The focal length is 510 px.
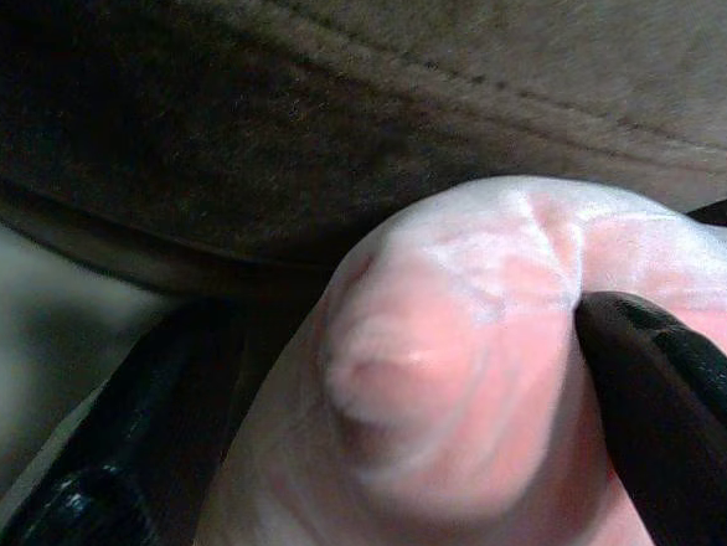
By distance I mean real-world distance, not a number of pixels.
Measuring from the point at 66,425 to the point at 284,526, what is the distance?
4.2 cm

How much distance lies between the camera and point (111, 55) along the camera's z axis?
9.2 cm

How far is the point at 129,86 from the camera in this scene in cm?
9.9

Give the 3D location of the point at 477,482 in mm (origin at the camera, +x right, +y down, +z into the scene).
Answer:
(17, 32, 77)

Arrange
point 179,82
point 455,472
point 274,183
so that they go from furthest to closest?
1. point 274,183
2. point 179,82
3. point 455,472

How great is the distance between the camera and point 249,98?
3.83 inches

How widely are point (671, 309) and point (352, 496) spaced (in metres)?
0.08

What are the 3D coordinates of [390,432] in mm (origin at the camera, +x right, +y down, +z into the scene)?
(4, 22, 70)

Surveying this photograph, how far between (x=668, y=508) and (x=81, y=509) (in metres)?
0.08

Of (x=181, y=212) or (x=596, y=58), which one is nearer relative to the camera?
(x=596, y=58)

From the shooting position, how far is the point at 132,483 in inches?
2.40

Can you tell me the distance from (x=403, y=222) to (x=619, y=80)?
5.4 cm

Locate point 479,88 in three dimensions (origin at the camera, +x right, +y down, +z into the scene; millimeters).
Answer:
(22, -35, 95)

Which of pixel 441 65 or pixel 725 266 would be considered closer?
pixel 441 65

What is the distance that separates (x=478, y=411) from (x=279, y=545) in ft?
0.16

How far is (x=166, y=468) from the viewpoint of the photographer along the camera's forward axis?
2.71 inches

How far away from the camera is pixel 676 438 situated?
7.2 cm

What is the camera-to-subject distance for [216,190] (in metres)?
0.13

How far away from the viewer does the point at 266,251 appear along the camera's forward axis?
162mm

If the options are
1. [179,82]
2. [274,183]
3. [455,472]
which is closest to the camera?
[455,472]

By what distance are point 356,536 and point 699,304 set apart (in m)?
0.09

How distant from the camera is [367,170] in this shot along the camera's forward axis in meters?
0.12

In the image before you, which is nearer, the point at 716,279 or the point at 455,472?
the point at 455,472
